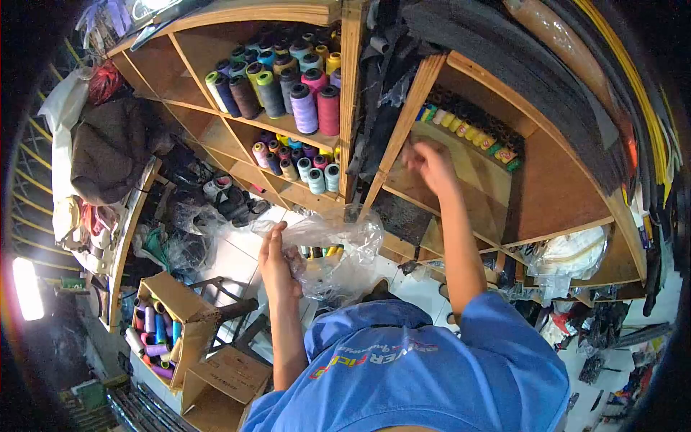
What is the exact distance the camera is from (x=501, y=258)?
606 mm

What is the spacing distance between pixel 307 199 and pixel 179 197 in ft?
2.887

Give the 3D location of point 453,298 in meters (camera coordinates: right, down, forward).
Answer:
(0.192, 0.144, 0.364)

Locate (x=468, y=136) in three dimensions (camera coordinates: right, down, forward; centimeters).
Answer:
(30.4, -22.2, 48.3)

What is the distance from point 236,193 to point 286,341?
1365 millimetres

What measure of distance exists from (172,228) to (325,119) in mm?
1324

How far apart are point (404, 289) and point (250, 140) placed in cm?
115.2

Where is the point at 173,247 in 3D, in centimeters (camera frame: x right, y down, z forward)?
(-112.6, 16.1, 106.4)

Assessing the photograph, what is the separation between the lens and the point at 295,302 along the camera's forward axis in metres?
0.332

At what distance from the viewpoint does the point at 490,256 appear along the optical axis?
615 millimetres

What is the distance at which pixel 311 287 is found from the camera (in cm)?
65.1

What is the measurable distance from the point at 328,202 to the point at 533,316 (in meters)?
1.225

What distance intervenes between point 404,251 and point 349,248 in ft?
1.428

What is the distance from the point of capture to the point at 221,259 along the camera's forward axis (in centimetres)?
143.9

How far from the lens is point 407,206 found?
709mm

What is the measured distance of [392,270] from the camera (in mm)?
1363

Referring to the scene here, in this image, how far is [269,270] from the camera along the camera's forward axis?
31.7 centimetres

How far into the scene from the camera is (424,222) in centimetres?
71.1
